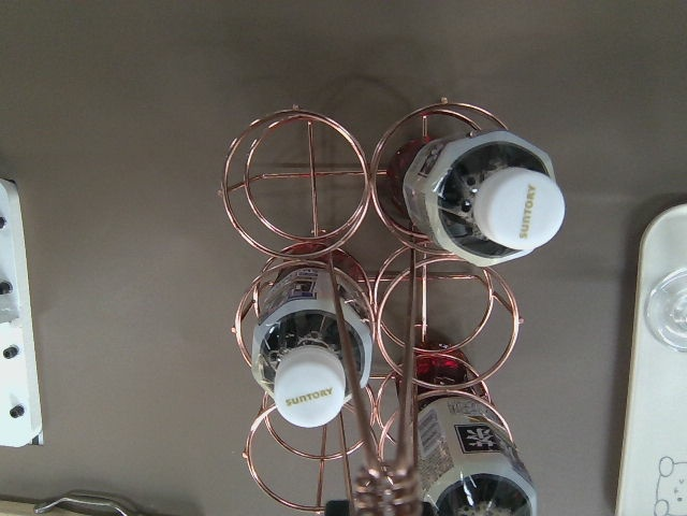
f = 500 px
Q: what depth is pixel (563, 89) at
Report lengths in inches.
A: 14.8 in or so.
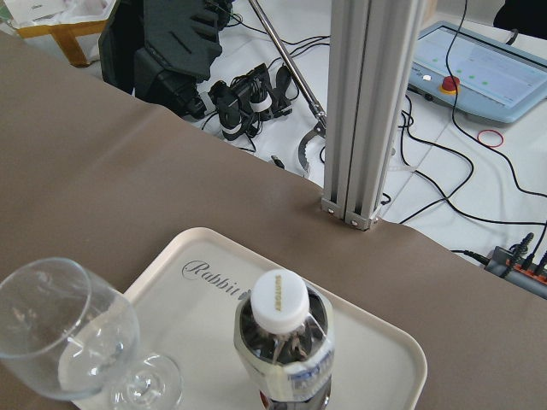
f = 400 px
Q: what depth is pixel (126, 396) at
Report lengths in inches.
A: 14.7 in or so.
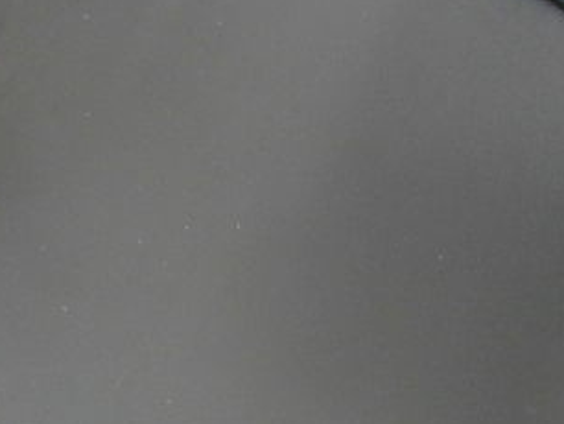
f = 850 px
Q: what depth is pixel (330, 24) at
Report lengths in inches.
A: 14.6 in or so.
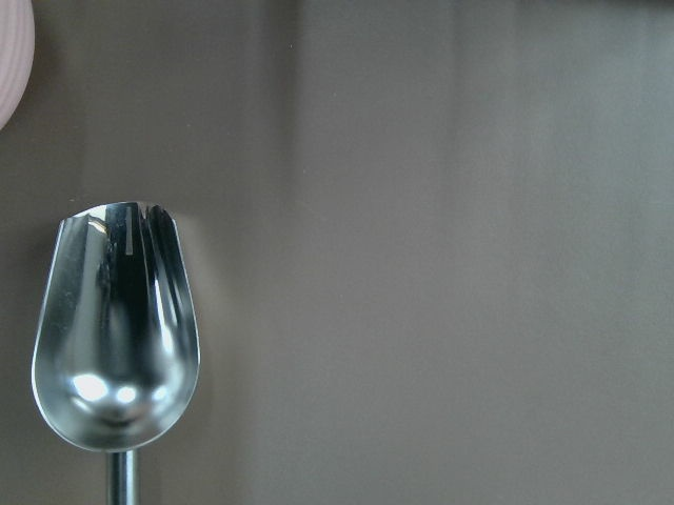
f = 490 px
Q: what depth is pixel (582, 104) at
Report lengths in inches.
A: 12.4 in or so.
